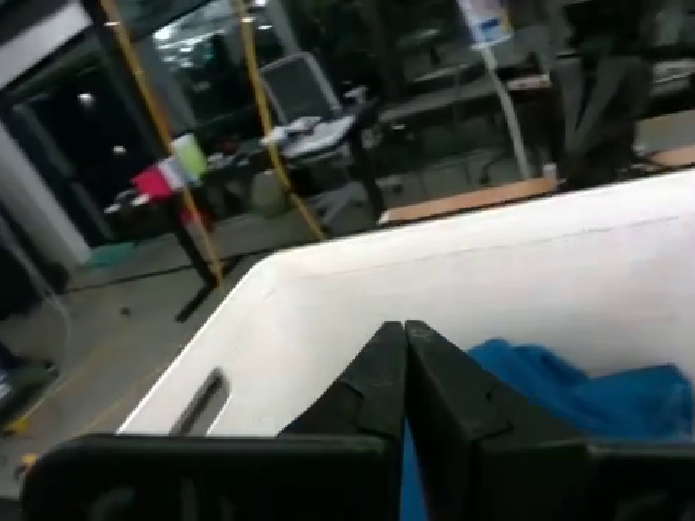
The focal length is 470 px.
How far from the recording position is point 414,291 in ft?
1.230

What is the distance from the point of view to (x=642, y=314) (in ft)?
1.077

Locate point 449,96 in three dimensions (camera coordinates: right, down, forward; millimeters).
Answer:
(222, -357, 1018)

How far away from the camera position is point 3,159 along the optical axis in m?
3.755

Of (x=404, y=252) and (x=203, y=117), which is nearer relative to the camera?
(x=404, y=252)

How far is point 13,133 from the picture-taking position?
3827mm

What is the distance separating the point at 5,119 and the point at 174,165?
100.58 inches

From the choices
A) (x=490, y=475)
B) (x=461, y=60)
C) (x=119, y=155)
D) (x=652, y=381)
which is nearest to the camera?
(x=490, y=475)

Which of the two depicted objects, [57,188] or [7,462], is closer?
[7,462]

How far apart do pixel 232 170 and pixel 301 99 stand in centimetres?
78.3

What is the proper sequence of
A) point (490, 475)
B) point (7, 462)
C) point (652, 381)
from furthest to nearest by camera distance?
point (7, 462) > point (652, 381) > point (490, 475)

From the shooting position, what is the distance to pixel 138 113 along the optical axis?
3.536 meters

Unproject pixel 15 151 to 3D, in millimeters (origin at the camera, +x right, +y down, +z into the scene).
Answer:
(-2747, -903, 3835)

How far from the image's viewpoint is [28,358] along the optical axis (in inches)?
117.27

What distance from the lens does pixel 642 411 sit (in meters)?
0.277

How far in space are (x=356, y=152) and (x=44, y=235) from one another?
313.1 centimetres

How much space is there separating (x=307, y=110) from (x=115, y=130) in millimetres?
1896

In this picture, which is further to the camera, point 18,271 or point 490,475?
point 18,271

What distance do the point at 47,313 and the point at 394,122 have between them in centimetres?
363.0

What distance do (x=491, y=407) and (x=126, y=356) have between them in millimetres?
2837

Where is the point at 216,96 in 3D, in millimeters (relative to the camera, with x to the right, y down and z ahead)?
(-1005, -1259, 3586)

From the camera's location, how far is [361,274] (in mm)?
383

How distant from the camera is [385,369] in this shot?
0.078 metres
